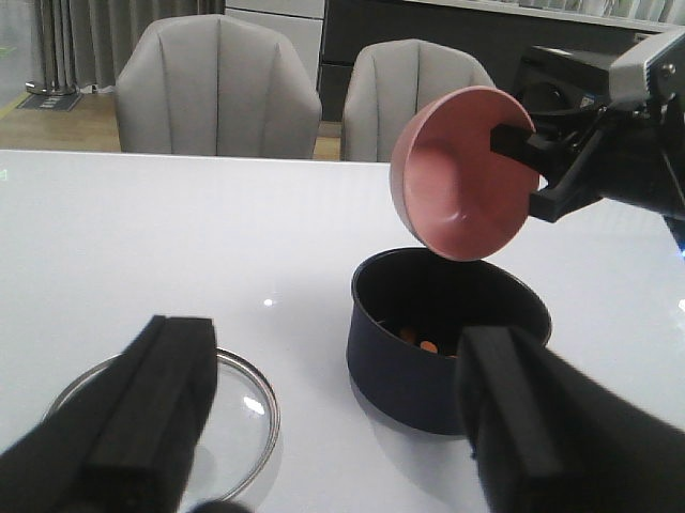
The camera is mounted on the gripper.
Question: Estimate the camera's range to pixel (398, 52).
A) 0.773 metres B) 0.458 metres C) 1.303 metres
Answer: C) 1.303 metres

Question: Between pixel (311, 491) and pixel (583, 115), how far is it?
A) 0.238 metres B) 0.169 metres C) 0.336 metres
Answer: C) 0.336 metres

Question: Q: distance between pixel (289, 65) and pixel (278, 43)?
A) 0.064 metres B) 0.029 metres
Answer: A) 0.064 metres

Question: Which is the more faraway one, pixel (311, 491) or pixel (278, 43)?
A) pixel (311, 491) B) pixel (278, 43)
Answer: B) pixel (278, 43)

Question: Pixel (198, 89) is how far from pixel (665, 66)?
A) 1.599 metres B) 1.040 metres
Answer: B) 1.040 metres

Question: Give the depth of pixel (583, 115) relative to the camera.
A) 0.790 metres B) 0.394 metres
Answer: B) 0.394 metres

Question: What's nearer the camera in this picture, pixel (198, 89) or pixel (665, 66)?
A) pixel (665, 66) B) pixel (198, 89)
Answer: A) pixel (665, 66)

